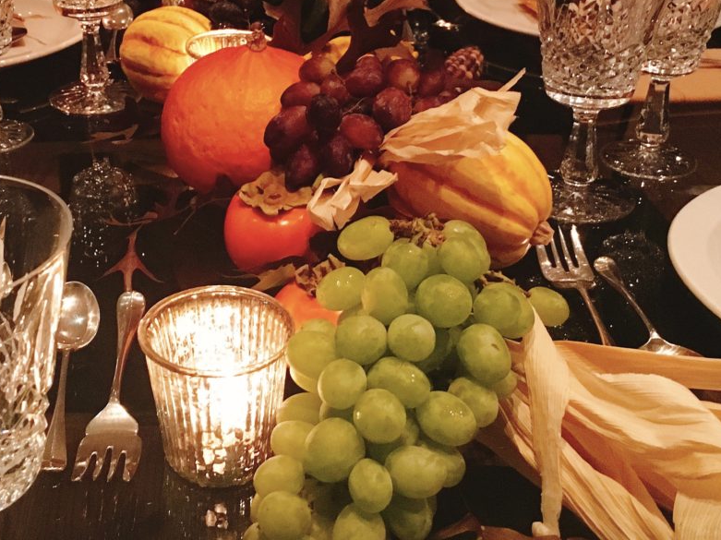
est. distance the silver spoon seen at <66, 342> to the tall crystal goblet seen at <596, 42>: 35.9 cm.
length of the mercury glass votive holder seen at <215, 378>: 8.9 cm.
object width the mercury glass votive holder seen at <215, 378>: 5.9 cm.
